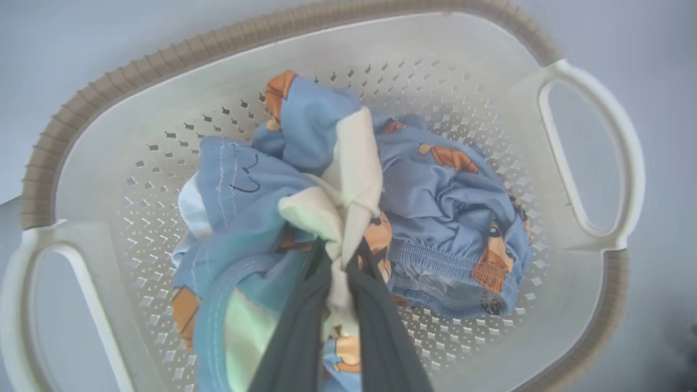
Question: How far away does the spot at pixel (593, 278) sit from the point where this was shot? (in mm)
Answer: 173 mm

Question: depth of the spot at pixel (99, 159)
(in mm)
Answer: 160 mm

Question: I'd like the distance from the camera to the spot at pixel (623, 42). (in mm)
Answer: 282 mm

Question: Which is farther from the spot the photo was taken from, the spot at pixel (559, 263) or the spot at pixel (104, 372)?
Answer: the spot at pixel (104, 372)

Question: Relative to the spot at pixel (568, 360), how far back does the spot at pixel (468, 120) sit? (in mm)
Answer: 52 mm

